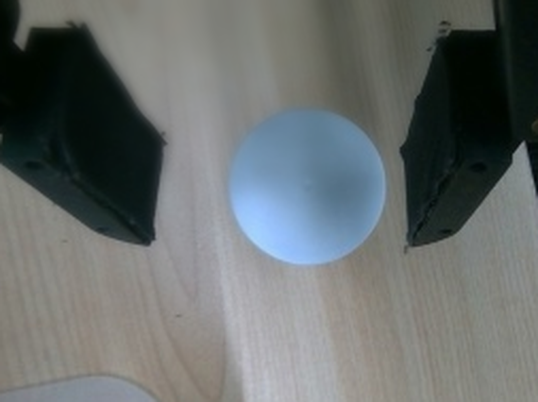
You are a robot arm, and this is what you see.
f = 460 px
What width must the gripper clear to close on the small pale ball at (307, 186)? 40 mm
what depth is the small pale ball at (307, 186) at 118 mm
